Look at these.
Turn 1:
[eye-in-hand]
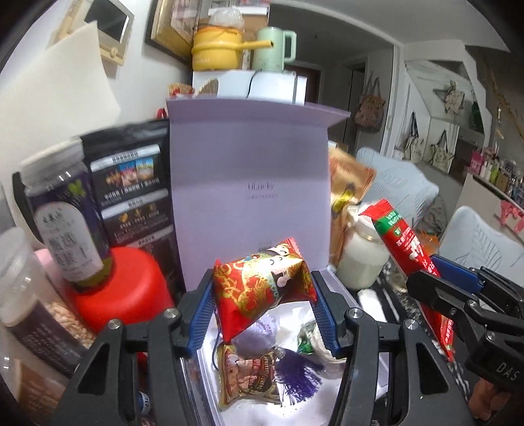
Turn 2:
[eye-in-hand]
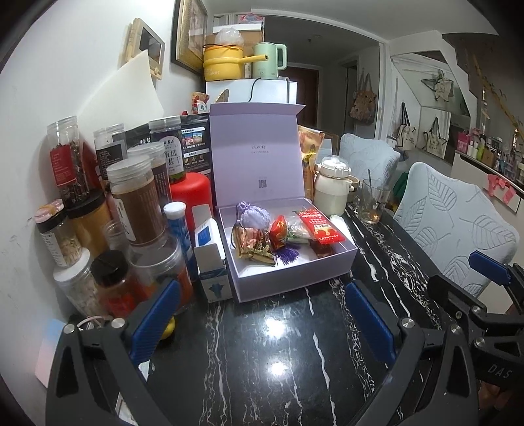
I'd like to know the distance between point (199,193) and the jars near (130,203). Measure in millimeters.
Close to 151 millimeters.
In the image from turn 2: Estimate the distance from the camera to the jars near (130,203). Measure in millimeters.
It's roughly 197 millimeters from the lens.
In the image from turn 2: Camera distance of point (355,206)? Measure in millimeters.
Roughly 612 millimeters.
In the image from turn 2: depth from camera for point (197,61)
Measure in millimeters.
762 millimeters, roughly.
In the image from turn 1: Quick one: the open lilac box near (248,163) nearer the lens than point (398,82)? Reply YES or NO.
YES.
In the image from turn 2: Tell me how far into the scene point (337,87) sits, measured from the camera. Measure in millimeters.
It's roughly 2717 millimeters from the lens.
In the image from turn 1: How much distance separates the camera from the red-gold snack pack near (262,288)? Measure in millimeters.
Around 87 millimeters.
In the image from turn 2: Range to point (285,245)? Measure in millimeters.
Depth: 427 millimeters.
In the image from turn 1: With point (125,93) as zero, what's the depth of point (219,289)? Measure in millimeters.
I'd say -268 millimeters.
